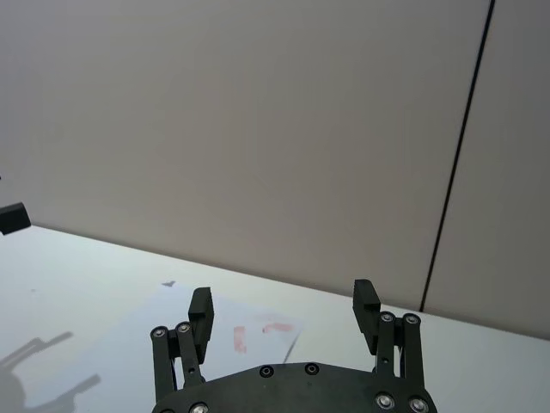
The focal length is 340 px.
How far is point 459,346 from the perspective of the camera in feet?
1.264

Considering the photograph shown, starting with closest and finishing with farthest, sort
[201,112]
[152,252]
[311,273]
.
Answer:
[201,112] < [311,273] < [152,252]

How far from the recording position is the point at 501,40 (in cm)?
30.5

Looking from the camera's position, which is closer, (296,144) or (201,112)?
(296,144)

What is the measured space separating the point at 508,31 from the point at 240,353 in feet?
1.349

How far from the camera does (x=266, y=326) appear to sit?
1.352 feet

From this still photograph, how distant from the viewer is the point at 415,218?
39.9cm

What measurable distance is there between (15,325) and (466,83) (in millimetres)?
568

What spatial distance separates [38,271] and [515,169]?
0.633 meters

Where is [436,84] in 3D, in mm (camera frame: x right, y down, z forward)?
(163, -123, 338)

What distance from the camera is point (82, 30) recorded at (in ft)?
1.487

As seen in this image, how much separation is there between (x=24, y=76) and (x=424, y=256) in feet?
2.090

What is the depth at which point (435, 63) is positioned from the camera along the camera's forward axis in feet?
1.086

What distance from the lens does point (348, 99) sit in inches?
14.70

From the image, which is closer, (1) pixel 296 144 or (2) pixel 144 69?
(1) pixel 296 144

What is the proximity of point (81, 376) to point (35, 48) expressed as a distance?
0.457 m

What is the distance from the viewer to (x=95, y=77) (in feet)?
1.561

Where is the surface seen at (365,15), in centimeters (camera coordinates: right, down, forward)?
(9.2, -19.2, 33.6)

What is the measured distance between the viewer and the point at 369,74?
35.6 centimetres

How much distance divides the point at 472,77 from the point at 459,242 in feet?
0.590

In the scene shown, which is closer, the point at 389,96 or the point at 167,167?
the point at 389,96

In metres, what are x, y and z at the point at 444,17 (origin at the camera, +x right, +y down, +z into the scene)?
(0.160, -0.178, 0.315)

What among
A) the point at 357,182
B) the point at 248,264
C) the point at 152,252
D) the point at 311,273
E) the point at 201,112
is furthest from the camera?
the point at 152,252
